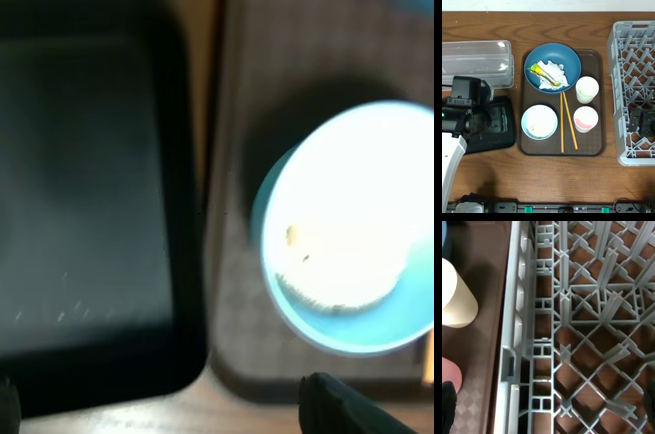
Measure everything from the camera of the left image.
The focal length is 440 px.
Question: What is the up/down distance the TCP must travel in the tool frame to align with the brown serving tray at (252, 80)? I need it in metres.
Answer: up 0.047

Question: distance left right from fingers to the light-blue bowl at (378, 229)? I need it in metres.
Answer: right 0.129

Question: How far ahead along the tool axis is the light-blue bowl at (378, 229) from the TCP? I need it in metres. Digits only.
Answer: 0.157

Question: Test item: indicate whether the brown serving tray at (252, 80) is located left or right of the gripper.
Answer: right

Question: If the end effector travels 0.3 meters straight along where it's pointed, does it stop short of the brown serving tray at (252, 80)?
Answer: No.

